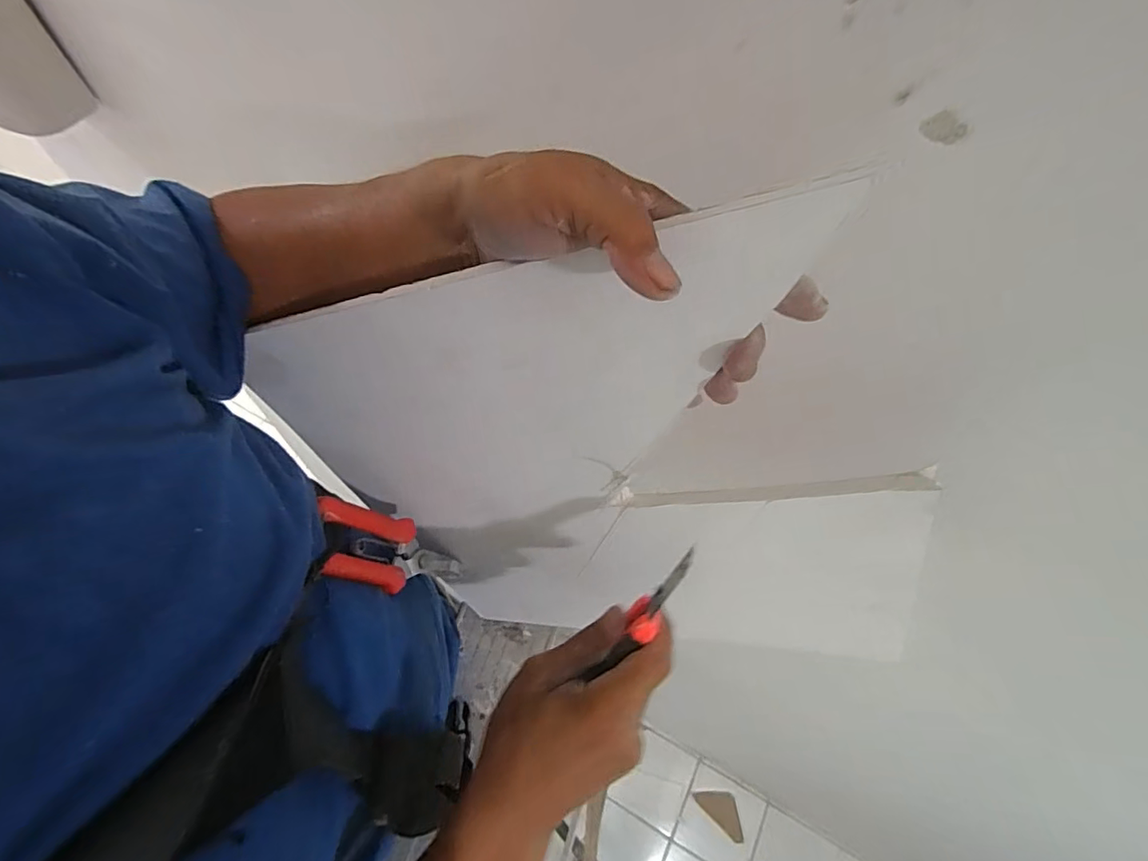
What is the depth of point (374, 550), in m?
0.393
